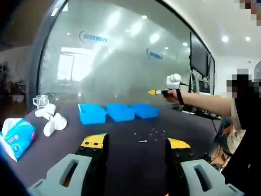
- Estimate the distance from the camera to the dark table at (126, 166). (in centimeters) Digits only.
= 18.2
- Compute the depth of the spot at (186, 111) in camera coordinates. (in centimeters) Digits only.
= 75.6
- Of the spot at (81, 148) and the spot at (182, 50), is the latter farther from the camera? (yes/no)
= yes
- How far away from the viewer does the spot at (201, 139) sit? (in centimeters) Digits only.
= 28.8
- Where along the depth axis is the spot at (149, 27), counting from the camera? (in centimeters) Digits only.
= 82.7
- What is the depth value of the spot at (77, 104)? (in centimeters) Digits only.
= 65.0
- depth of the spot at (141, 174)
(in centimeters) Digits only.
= 15.9
